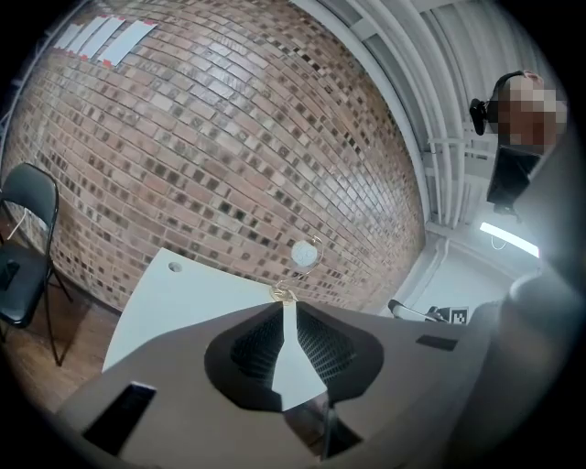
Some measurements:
the point at x=203, y=230 z distance from camera: 23 inches
spatial distance the point at x=203, y=230 to the point at x=370, y=294: 85 inches
camera depth of the point at x=194, y=227: 22 inches
